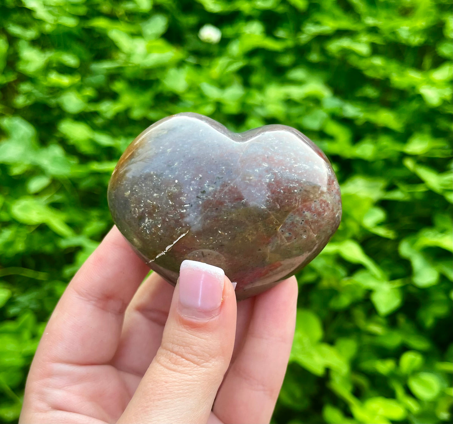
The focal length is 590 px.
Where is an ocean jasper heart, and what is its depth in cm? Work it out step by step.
Location: (226, 200)
Endpoints: (110, 183), (340, 214)
Size in the image = √((340 - 110)² + (214 - 183)²) = 232 px
True size ≈ 6.7 cm
Depth = focal length × true size / size in the image = 590 × 6.7 / 232 = 17.0 cm
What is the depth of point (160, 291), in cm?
21.9
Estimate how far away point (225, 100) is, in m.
0.239
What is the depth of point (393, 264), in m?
0.230
